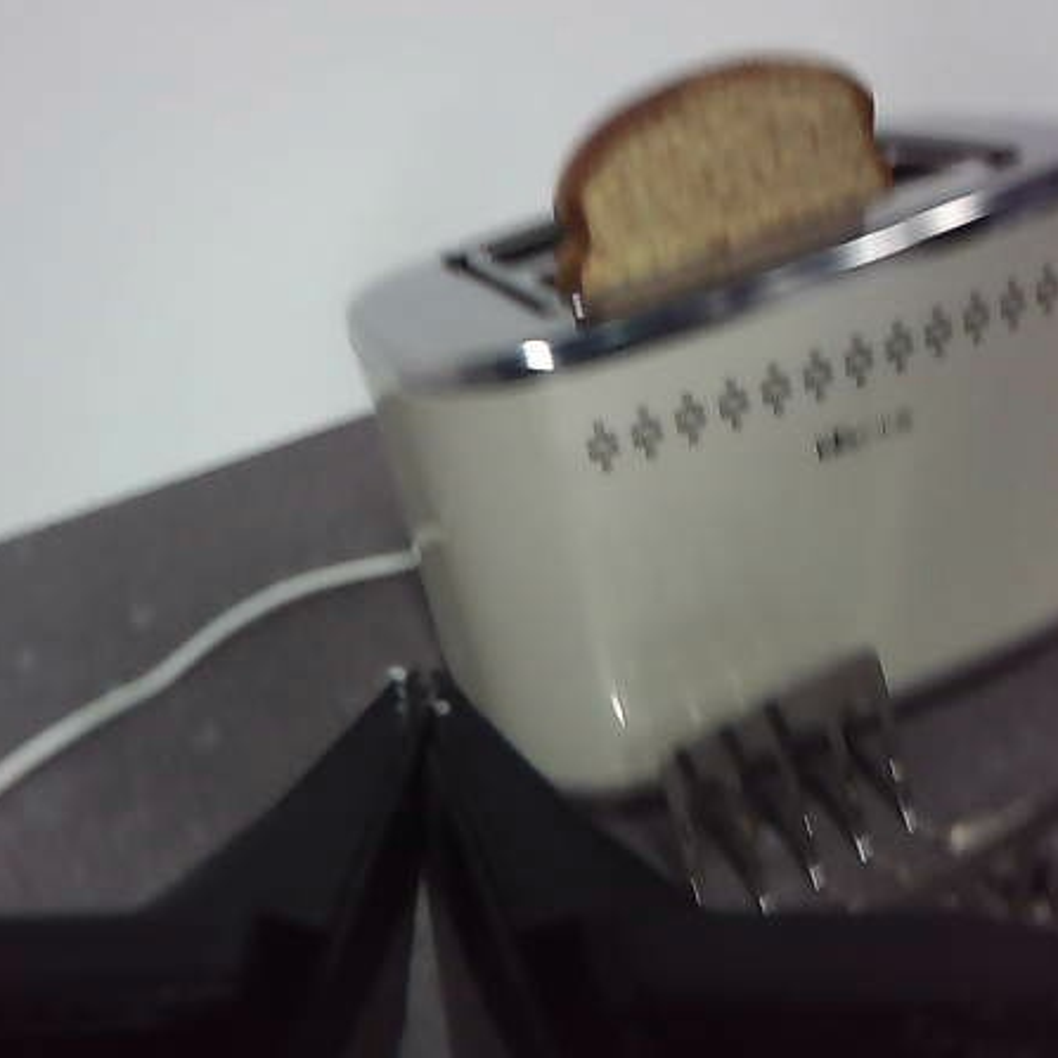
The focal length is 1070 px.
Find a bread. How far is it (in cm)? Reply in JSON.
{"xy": [742, 157], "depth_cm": 31.2}
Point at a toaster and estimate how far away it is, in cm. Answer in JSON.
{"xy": [853, 443], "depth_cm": 32.1}
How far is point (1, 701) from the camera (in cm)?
56.3
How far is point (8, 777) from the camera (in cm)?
49.3
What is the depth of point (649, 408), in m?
0.301
